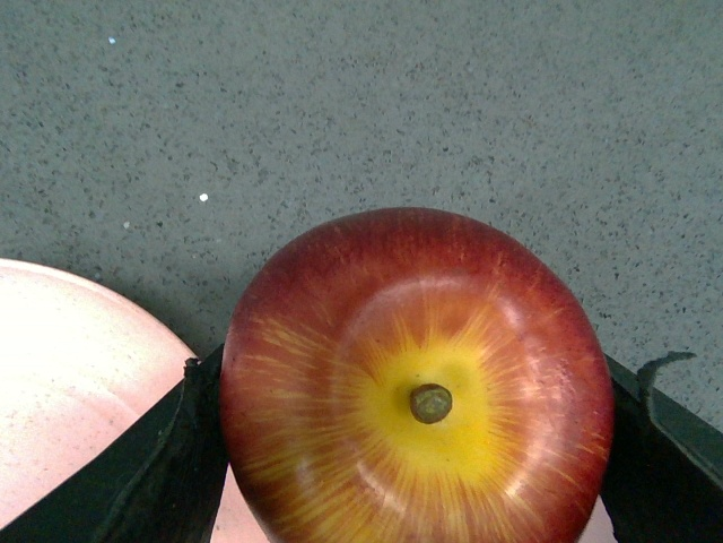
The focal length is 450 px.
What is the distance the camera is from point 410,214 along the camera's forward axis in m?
0.082

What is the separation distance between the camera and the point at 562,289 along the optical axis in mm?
78

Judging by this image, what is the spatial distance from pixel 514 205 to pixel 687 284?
95 millimetres

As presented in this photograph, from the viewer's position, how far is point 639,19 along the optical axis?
0.290m

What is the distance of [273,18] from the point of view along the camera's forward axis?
0.829ft

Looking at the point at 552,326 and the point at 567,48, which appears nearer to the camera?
the point at 552,326

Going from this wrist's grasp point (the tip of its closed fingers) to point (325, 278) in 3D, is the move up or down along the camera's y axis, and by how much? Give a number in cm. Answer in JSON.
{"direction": "up", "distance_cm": 1.8}

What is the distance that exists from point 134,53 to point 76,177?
77 millimetres

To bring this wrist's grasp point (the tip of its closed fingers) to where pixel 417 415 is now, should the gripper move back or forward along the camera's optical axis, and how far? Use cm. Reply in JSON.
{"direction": "back", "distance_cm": 3.3}

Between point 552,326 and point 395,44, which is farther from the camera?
point 395,44

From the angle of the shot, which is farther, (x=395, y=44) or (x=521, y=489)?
(x=395, y=44)

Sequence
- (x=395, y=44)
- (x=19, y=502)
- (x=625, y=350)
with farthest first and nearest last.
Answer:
(x=395, y=44) > (x=625, y=350) > (x=19, y=502)

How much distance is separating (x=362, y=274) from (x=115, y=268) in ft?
0.507

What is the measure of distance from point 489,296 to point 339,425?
0.101ft

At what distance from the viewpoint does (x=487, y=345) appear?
71 millimetres

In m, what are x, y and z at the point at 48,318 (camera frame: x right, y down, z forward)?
(-0.113, 0.014, 0.161)

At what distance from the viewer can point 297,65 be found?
243 mm

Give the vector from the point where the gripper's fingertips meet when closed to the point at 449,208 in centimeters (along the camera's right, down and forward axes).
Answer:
(3.3, -5.2, 11.9)

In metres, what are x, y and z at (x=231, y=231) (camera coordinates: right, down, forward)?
(-0.058, -0.021, 0.202)

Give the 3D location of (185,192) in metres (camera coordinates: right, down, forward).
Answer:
(-0.080, -0.039, 0.206)

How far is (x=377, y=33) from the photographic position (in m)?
0.258

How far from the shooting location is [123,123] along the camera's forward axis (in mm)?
215

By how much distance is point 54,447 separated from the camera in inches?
6.20

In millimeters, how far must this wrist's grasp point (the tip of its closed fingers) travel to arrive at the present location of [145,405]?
112

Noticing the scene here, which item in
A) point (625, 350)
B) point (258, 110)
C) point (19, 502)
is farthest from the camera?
point (258, 110)

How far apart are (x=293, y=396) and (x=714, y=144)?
0.303 metres

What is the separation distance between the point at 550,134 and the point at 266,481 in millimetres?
240
